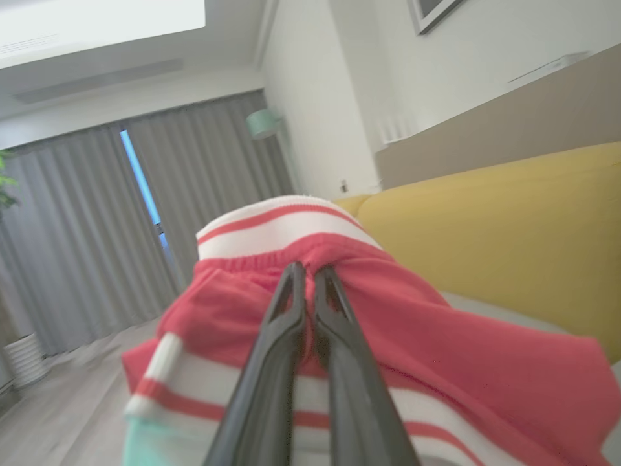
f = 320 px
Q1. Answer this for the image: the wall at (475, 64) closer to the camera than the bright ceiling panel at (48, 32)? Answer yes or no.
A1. Yes

